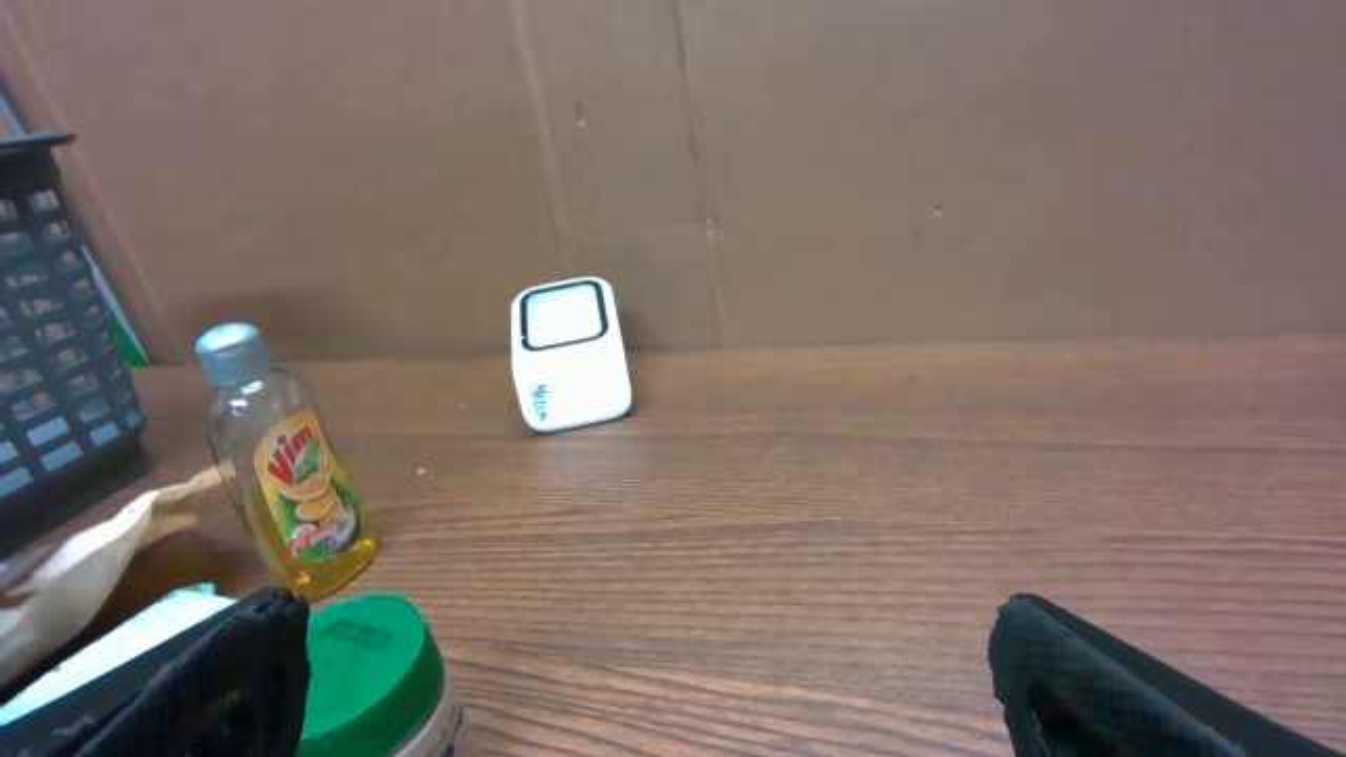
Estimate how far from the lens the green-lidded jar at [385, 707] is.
I'd estimate 22.6cm.

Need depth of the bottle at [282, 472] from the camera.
Depth: 37.8cm.

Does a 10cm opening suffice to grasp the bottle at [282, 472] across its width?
Yes

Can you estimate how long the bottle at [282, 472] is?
Maybe 16.6cm.

